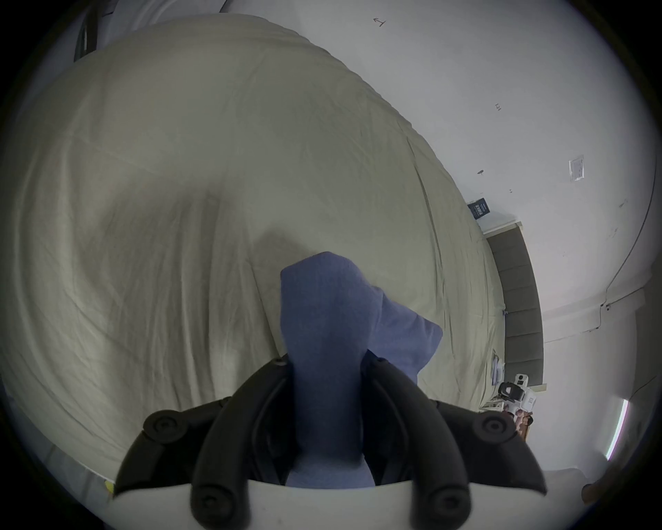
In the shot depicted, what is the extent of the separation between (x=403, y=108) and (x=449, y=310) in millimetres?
906

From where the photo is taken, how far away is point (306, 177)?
0.712 feet

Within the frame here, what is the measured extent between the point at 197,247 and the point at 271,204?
0.082 meters

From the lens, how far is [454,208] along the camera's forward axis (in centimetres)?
66.3

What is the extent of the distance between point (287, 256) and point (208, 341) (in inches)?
4.00

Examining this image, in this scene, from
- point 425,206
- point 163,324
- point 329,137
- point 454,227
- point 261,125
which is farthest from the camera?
point 454,227

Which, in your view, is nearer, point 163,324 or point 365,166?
point 163,324

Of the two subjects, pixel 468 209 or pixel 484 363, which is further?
pixel 468 209

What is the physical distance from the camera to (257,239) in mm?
167

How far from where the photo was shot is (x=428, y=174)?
1.801 feet

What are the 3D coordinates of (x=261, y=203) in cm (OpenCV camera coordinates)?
(-6.7, -6.0, 17.4)

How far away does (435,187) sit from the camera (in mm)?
555

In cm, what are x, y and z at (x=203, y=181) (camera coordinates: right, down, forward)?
(-11.5, -7.6, 14.2)

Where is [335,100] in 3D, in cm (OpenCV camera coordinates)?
(1.0, -35.7, 32.5)

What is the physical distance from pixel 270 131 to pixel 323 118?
0.424 feet

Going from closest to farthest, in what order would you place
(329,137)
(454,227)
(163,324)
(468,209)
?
(163,324)
(329,137)
(454,227)
(468,209)

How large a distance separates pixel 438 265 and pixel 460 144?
34.66 inches

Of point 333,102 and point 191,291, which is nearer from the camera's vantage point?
point 191,291

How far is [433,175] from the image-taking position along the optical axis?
59.1 centimetres

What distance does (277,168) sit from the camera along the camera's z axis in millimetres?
193

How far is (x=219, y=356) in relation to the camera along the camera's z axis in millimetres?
123

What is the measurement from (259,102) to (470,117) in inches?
40.19

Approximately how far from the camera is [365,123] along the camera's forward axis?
368mm
